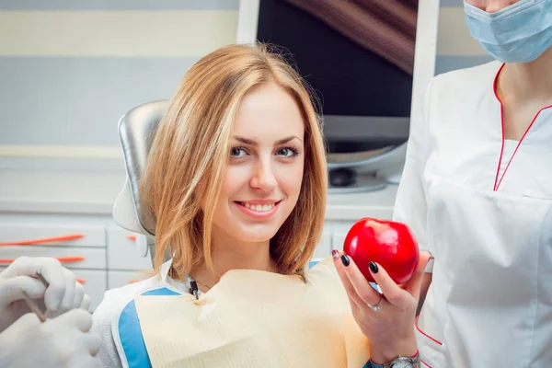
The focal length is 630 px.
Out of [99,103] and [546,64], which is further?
[99,103]

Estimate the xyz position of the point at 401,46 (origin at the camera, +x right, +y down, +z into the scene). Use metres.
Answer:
(0.44, -0.48, 2.21)

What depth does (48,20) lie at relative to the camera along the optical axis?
2.71 metres

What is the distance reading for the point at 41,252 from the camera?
7.27 feet

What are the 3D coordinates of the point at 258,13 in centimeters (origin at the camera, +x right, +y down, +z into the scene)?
(-7, -62, 229)

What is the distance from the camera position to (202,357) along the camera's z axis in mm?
957

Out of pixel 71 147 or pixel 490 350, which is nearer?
pixel 490 350

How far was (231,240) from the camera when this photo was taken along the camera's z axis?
3.51ft

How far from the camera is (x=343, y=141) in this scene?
233 cm

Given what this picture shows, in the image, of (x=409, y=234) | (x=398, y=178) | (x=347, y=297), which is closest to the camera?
(x=409, y=234)

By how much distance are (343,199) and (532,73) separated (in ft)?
3.50

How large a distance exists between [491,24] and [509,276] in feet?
1.55

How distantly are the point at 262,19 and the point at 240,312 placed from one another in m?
1.51

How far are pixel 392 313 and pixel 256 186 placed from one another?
0.28 m

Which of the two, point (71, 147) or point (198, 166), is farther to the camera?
point (71, 147)

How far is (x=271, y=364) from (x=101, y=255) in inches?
53.9

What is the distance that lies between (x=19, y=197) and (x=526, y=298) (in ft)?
5.67

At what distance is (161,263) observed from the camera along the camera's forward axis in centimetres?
110

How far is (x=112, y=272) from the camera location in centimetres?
221

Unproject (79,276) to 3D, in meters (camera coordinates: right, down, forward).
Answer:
(-0.70, 0.33, 2.24)

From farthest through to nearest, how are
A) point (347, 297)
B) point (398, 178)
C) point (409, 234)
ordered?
point (398, 178) → point (347, 297) → point (409, 234)

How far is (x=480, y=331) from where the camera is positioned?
114 cm

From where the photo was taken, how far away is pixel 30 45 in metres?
2.73
